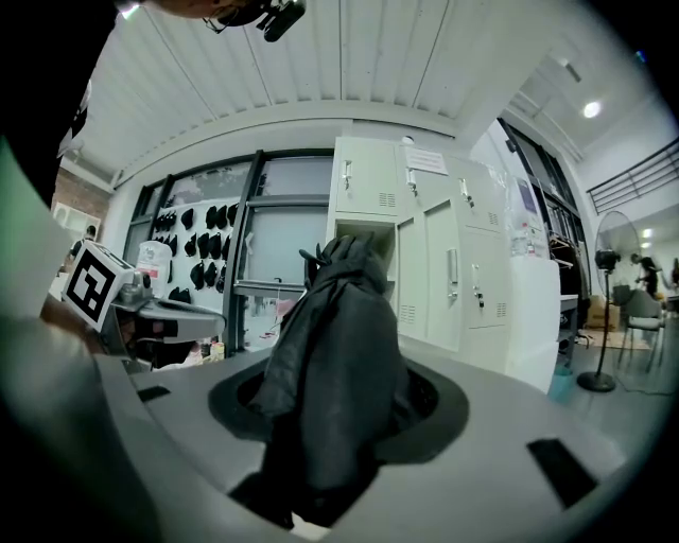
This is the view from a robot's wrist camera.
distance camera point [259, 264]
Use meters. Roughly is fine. 1.37 m.
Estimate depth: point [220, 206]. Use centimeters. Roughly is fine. Maybe 145 cm.
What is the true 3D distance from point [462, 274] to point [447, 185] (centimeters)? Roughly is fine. Around 53 cm.
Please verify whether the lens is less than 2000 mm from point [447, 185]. Yep
